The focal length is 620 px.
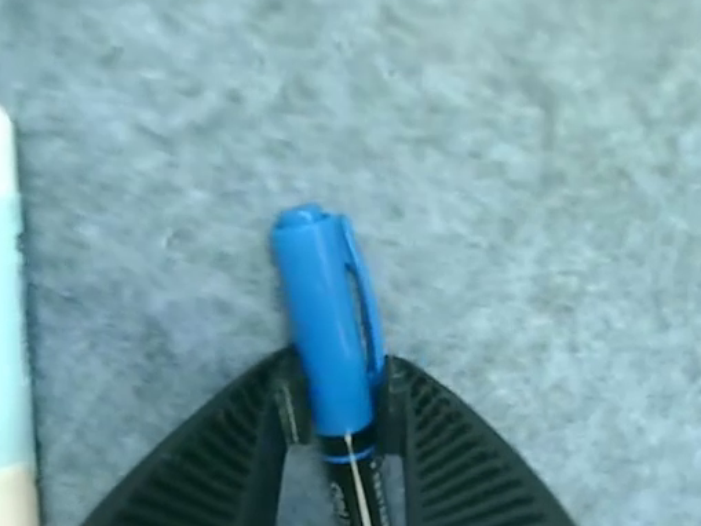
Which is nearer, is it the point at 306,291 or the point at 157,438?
the point at 306,291

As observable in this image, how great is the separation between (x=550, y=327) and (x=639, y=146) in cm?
3.7

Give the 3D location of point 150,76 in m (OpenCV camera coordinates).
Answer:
(-0.034, -0.032, 0.107)

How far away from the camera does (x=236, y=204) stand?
0.11m

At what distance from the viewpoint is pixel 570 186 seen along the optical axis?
111 millimetres

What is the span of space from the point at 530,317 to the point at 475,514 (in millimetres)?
44

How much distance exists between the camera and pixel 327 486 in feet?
0.42

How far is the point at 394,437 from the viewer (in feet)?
0.35

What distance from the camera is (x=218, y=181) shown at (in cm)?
11.1

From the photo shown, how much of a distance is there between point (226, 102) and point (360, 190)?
28 mm

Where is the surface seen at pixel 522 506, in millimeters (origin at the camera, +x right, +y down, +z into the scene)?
(24, 33, 85)

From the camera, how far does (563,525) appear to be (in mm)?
81

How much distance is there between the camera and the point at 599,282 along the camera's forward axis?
4.53 inches

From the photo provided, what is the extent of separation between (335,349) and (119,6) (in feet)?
0.22

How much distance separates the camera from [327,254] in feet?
0.34

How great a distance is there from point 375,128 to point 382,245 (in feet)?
0.07

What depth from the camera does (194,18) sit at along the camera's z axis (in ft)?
0.34

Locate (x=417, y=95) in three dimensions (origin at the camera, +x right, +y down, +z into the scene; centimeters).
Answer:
(1.2, -2.9, 10.7)

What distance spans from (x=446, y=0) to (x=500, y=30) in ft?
0.03
